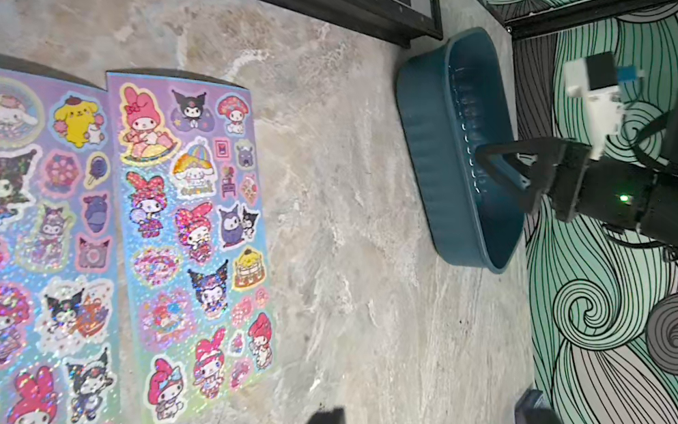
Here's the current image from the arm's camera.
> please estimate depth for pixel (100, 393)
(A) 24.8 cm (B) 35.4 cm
(A)
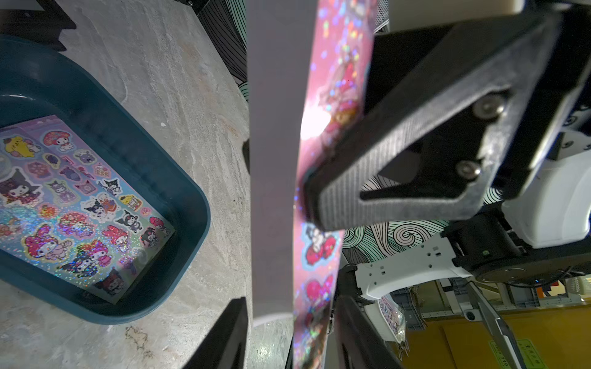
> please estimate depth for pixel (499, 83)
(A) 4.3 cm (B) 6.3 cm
(B)
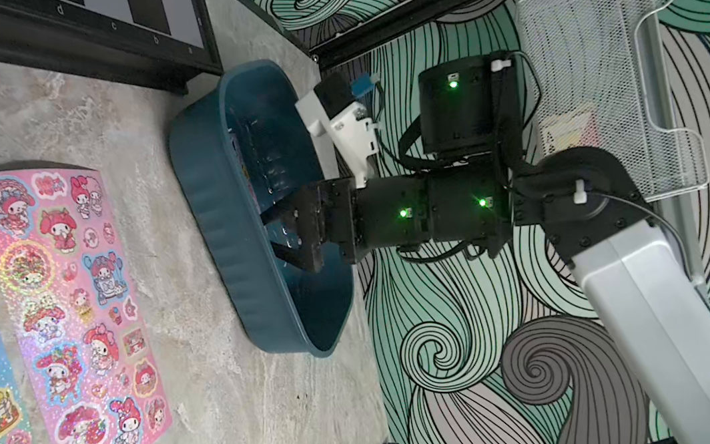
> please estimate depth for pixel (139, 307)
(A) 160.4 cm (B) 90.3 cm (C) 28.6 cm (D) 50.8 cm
(C)
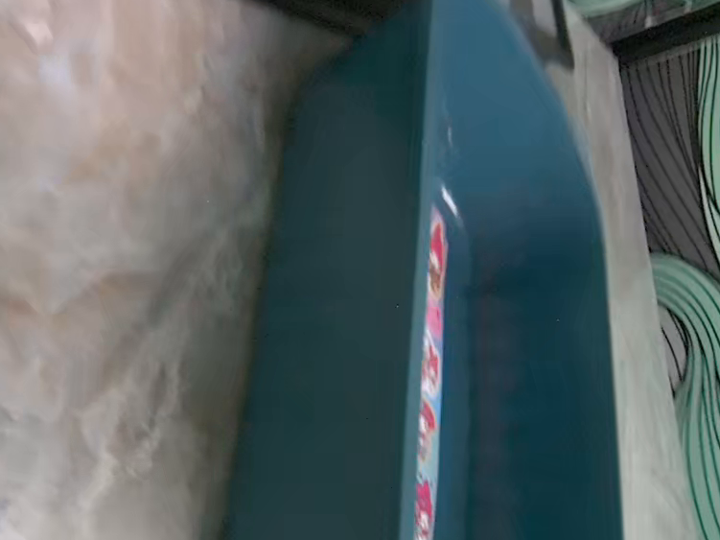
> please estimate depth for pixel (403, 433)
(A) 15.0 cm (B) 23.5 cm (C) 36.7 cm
(A)
